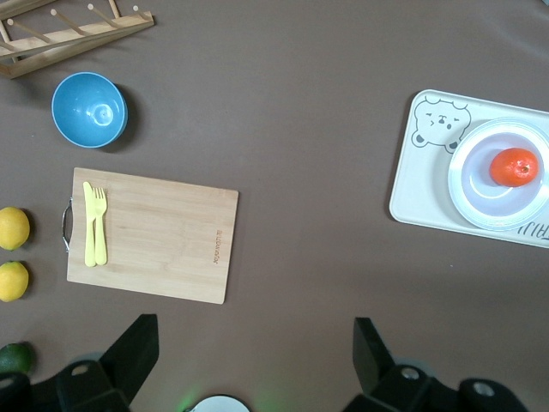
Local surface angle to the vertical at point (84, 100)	63°
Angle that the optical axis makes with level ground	83°
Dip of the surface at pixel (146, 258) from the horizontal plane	1°
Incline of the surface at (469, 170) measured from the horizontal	1°
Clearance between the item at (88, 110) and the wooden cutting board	1.9 inches
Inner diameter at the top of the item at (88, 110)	4.8 inches
